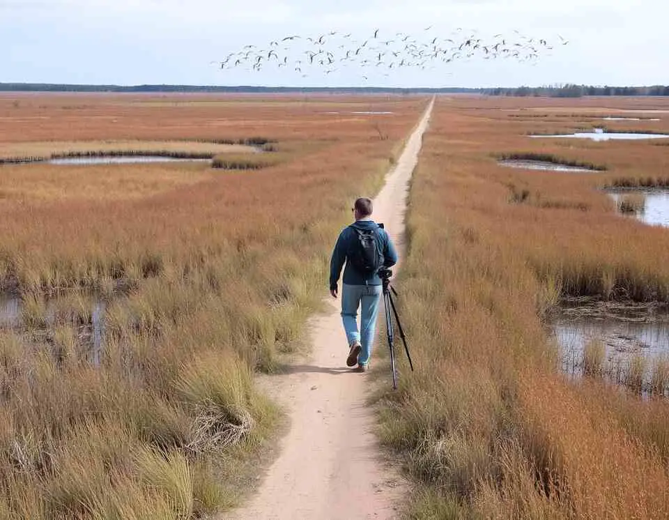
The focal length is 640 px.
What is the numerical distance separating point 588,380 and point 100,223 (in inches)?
563

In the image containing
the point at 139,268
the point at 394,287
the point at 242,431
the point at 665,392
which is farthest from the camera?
the point at 139,268

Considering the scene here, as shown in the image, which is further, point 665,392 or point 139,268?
point 139,268

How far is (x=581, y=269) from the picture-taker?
12.7 m

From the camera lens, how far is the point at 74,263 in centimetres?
1380

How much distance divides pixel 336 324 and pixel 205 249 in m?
5.93

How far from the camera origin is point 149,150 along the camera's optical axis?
4719 cm

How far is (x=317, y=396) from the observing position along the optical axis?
6.90 meters

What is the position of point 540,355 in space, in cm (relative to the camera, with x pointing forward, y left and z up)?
(742, -240, -111)

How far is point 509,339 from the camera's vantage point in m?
7.68

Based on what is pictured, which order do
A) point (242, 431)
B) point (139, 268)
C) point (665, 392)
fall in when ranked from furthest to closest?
point (139, 268)
point (665, 392)
point (242, 431)

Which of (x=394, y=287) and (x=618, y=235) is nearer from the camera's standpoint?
(x=394, y=287)

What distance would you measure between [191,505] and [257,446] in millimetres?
1137

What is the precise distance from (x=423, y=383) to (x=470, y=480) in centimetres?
171

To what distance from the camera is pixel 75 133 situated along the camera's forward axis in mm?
58250

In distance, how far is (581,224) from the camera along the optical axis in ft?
57.0

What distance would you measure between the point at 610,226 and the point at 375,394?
39.8ft

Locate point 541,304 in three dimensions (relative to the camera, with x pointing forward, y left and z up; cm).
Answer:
(1122, -365, -78)

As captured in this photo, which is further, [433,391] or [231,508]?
[433,391]

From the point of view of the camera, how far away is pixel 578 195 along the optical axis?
23422mm

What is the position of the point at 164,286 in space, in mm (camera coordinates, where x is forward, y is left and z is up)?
(11336, 3034, -478)

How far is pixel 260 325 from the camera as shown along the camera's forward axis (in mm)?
8305

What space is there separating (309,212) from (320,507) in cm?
1394
